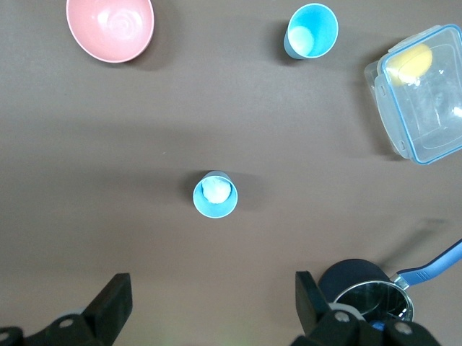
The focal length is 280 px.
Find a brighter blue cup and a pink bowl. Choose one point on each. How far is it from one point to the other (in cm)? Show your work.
Brighter blue cup: pixel (312, 32), depth ~ 47.8 cm
Pink bowl: pixel (112, 30), depth ~ 46.9 cm
Gap in the image plane ~ 34.0 cm
Depth gap = 47.8 - 46.9 = 0.9 cm
Distance = sqrt(gap in the image plane**2 + depth gap**2) = sqrt(34.0**2 + 0.9**2) = 34.0 cm
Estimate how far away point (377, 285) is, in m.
0.576
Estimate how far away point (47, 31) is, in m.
0.479
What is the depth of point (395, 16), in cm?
48.1
